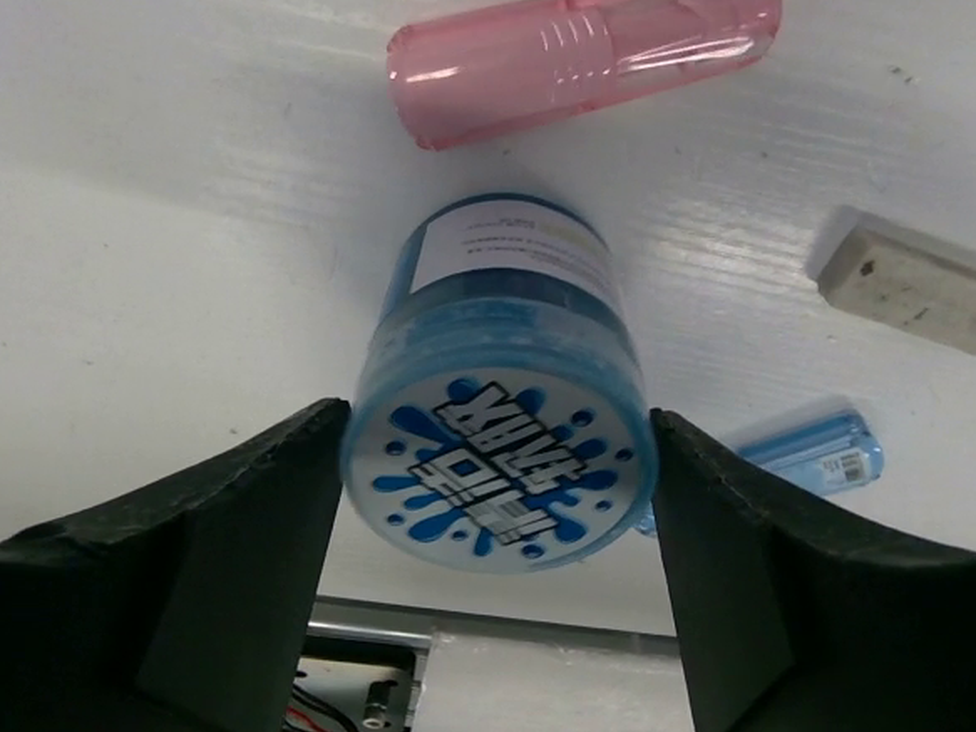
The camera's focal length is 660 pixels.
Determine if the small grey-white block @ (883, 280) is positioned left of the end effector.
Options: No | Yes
No
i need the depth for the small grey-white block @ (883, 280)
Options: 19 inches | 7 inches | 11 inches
7 inches
